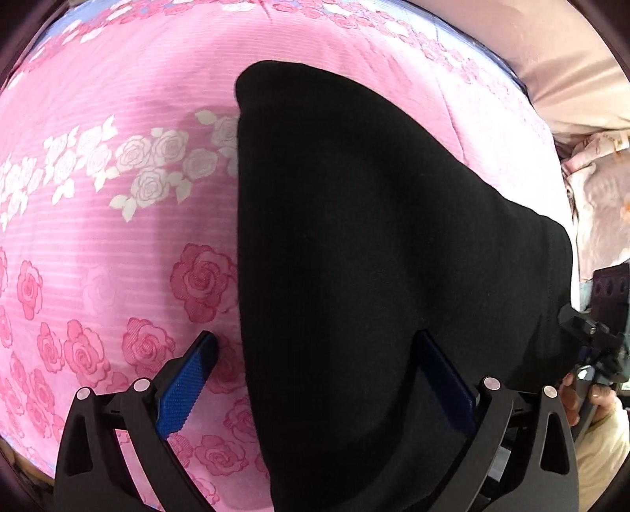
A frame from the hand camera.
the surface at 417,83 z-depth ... 18.3 centimetres
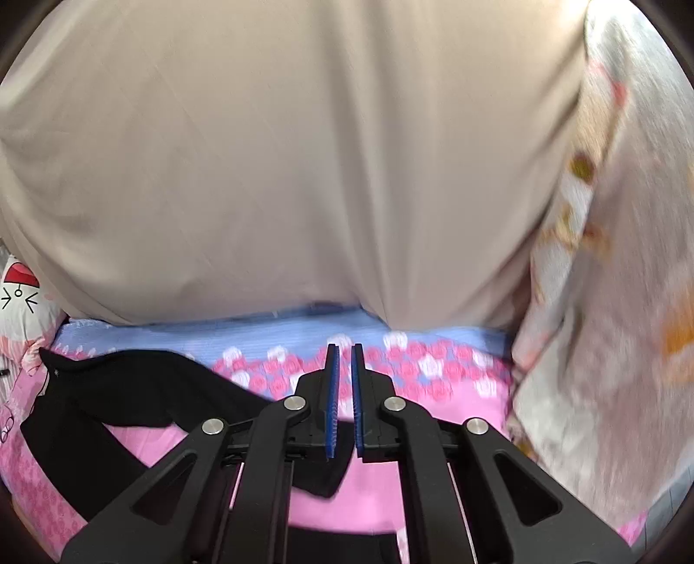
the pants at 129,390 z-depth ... 40.2 centimetres
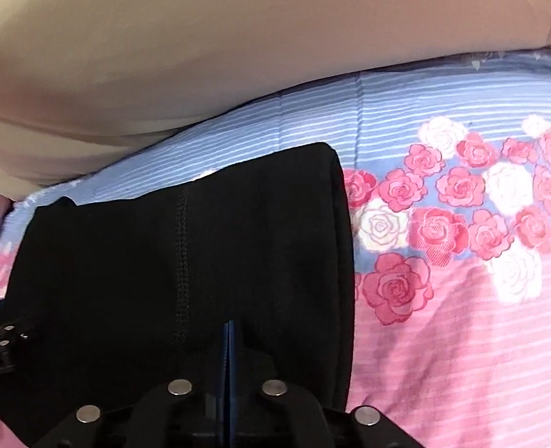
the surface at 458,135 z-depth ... 18.0 centimetres
